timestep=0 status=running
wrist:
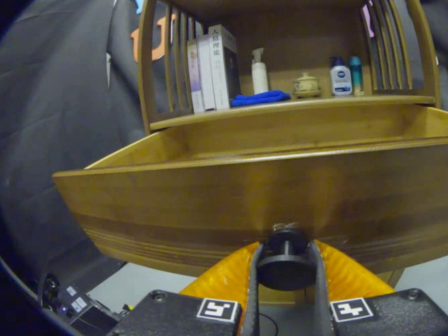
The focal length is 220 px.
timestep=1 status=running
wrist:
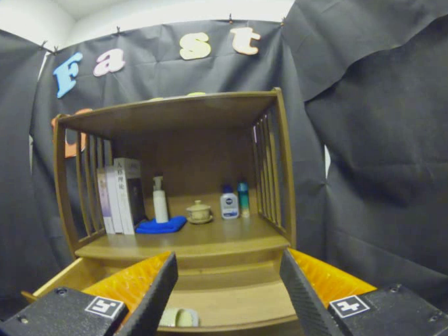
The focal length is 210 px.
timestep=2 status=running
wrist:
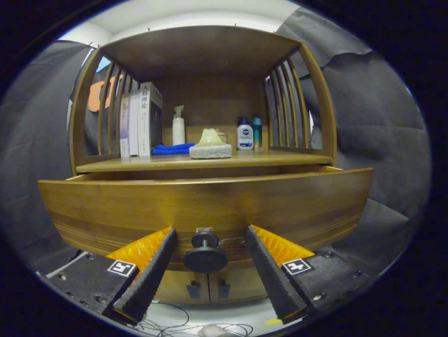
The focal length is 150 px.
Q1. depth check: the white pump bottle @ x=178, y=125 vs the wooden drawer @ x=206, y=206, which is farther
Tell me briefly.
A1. The white pump bottle, by depth.

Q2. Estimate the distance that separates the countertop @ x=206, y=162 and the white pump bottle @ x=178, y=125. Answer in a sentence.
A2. That's roughly 349 millimetres.

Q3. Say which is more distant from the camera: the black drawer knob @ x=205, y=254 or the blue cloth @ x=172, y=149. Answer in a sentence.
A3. I'd go with the blue cloth.

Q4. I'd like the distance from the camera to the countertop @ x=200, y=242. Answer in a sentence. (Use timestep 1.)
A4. Its depth is about 515 millimetres.

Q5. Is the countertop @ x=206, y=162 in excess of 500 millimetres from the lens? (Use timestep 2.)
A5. no

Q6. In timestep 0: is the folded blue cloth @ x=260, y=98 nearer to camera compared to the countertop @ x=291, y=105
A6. no

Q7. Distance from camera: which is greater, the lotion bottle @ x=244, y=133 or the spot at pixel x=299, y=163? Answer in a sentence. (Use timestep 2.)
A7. The lotion bottle @ x=244, y=133 is more distant.

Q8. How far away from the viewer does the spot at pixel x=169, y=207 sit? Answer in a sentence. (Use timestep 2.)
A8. That's 133 millimetres.

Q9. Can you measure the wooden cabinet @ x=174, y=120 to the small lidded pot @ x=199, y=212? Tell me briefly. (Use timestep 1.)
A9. Straight line: 348 millimetres.

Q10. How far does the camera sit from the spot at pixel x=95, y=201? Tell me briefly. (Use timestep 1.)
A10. Approximately 589 millimetres.

